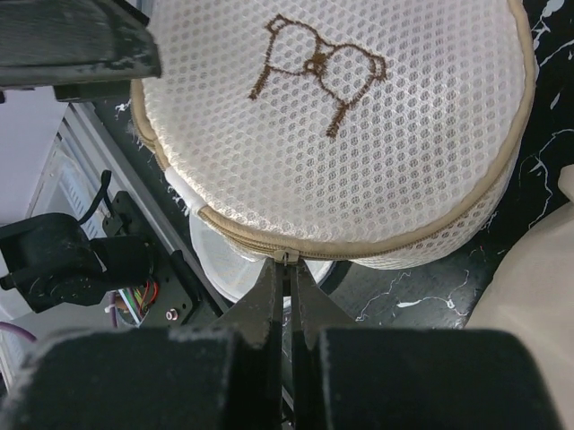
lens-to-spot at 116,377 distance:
3 cm.
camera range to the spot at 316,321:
8 cm.
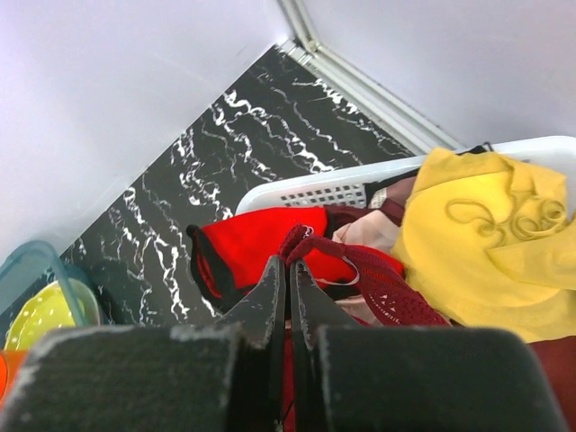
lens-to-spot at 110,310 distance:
57 cm.
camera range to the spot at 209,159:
59 cm.
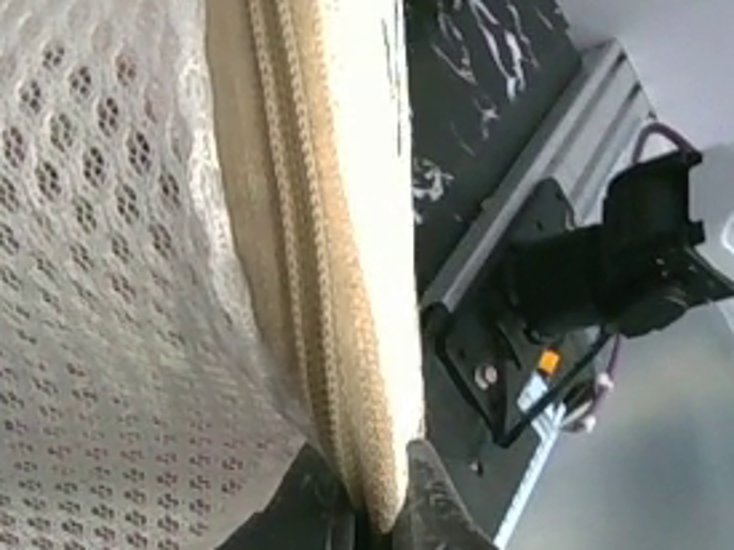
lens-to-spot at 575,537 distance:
66 cm.
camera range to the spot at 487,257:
65 cm.
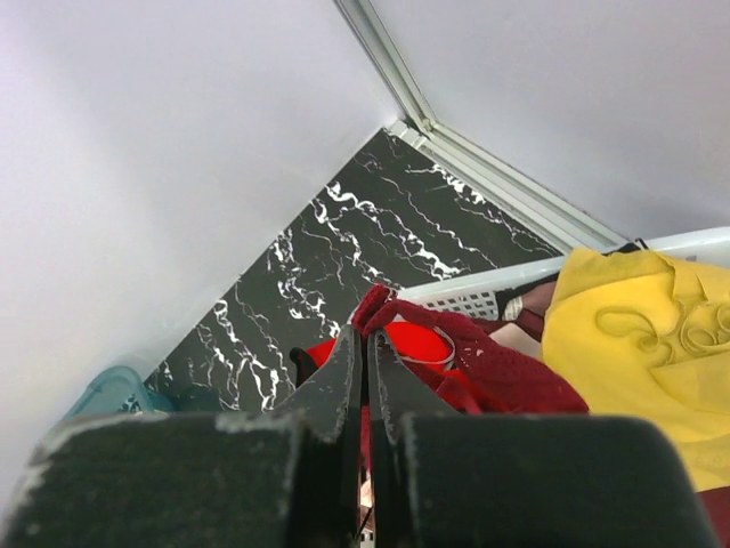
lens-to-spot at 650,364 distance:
31 cm.
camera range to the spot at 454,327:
16 cm.
